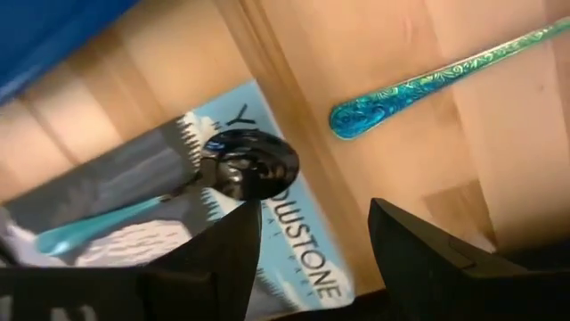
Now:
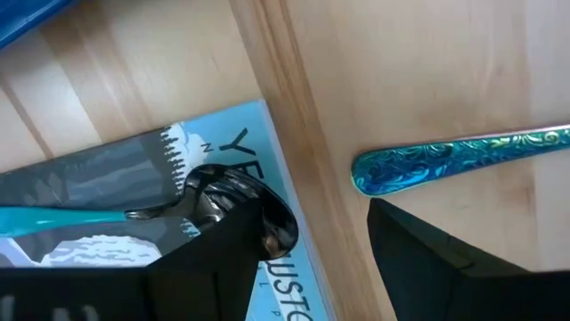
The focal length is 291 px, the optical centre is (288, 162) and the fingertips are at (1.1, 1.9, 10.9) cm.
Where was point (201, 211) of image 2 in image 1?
[222, 177]
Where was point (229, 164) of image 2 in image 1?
[242, 128]
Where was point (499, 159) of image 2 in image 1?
[429, 92]
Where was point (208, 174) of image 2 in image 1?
[227, 141]
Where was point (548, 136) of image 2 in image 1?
[455, 69]
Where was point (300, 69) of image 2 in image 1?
[279, 52]
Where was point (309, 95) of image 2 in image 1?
[288, 70]
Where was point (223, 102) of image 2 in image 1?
[224, 88]
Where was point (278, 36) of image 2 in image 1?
[260, 31]
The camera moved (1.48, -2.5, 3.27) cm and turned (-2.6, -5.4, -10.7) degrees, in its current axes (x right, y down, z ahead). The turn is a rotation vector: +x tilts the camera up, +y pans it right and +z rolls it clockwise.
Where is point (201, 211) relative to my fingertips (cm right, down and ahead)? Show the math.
In image 1: (222, 177)
Lens distortion: small
Without the rotation = (222, 177) rotated by (2.6, 5.4, 10.7) degrees = (250, 154)
Disparity in y = 154 - 211 = -57 px
Pixels from centre = 154 - 162 = -8 px
Depth = (focal length × move down - pixels from centre × move ahead) / disparity = (291 × (-2.5) - (-8) × 3.27) / (-57) = (-727.5 - (-26.16)) / (-57) = -701.34 / (-57) = 12.3 cm
Right of the camera = (x - centre x) × depth / focal length = (201 - 288) × 12.3 / 291 = -3.7 cm
Down from the camera = (y - centre y) × depth / focal length = (211 - 162) × 12.3 / 291 = 2.1 cm
Offset = (right, down, depth) - fingertips = (-3.7, 2.1, 12.3) - (1.1, 1.9, 10.9) = (-4.8, 0.2, 1.4) cm
Would closing now pinch that exact spot? maybe
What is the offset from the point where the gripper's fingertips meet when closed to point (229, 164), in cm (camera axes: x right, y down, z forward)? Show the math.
In image 1: (242, 128)
Lens distortion: small
Without the rotation = (242, 128) rotated by (2.6, 5.4, 10.7) degrees = (278, 110)
Disparity in y = 110 - 164 = -54 px
Pixels from centre = 110 - 162 = -52 px
Depth = (focal length × move down - pixels from centre × move ahead) / disparity = (291 × (-2.5) - (-52) × 3.27) / (-54) = (-727.5 - (-170.04)) / (-54) = -557.46 / (-54) = 10.3 cm
Right of the camera = (x - centre x) × depth / focal length = (229 - 288) × 10.3 / 291 = -2.1 cm
Down from the camera = (y - centre y) × depth / focal length = (164 - 162) × 10.3 / 291 = 0.1 cm
Offset = (right, down, depth) - fingertips = (-2.1, 0.1, 10.3) - (1.1, 1.9, 10.9) = (-3.2, -1.8, -0.6) cm
Would closing now pinch that exact spot? no
